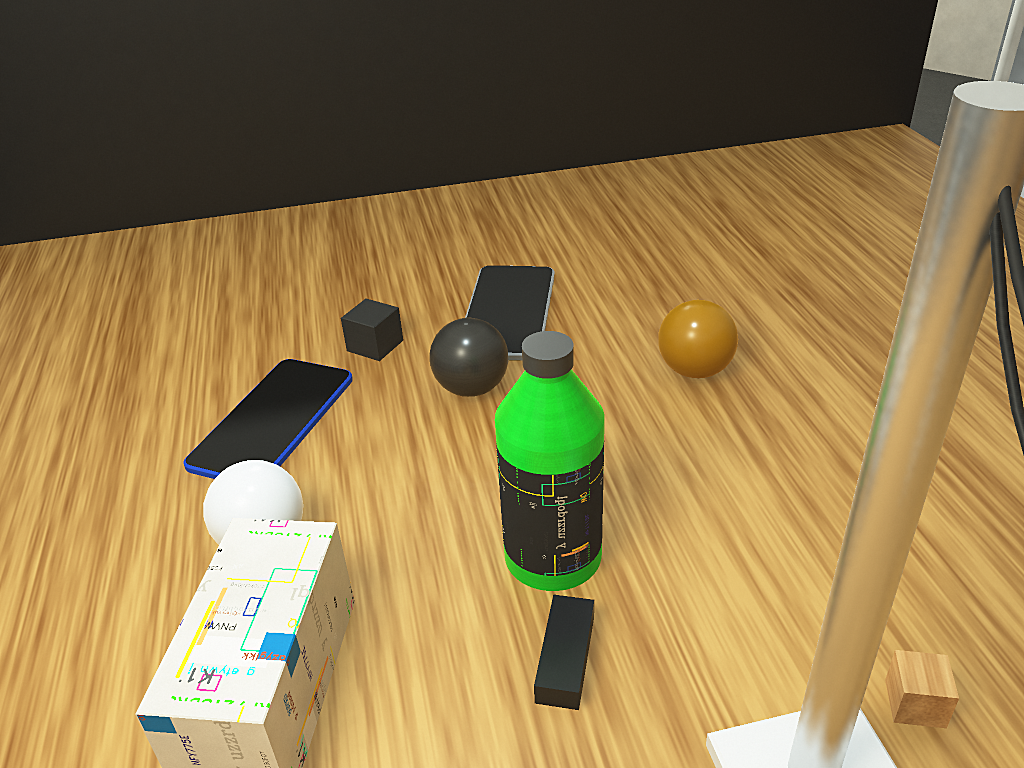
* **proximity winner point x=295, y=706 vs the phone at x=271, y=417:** Point x=295, y=706
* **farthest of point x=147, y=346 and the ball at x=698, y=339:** Point x=147, y=346
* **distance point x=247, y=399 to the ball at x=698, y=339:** 383 mm
